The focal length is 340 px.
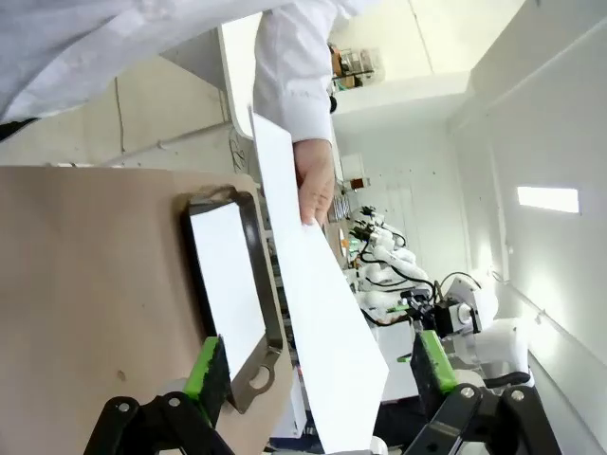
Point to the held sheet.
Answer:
[319,313]

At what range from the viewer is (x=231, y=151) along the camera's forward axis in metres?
2.88

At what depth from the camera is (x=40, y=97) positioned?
0.31 metres

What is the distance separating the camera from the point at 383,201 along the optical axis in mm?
5052

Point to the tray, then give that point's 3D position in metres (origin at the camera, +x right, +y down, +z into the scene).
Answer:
(271, 321), at (-0.071, 0.210, 0.782)

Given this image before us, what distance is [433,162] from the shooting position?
481.3cm

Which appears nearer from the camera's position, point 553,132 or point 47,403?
point 47,403

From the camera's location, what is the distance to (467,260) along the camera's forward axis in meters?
4.88

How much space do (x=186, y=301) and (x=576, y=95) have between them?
2393 millimetres

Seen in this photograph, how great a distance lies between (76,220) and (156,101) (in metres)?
1.94

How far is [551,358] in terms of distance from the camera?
8.085 ft

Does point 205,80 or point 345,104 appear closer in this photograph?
point 205,80

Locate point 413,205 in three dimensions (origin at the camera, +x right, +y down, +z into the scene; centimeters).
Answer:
(166.2, -39.9, 497.1)

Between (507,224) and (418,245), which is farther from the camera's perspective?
(418,245)

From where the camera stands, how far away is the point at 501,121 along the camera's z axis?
2886 mm

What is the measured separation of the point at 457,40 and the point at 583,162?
374.2cm

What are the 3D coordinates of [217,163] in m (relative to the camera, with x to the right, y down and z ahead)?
(-0.657, -0.530, 2.577)

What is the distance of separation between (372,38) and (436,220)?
3018 mm

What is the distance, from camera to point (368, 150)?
496.1 cm
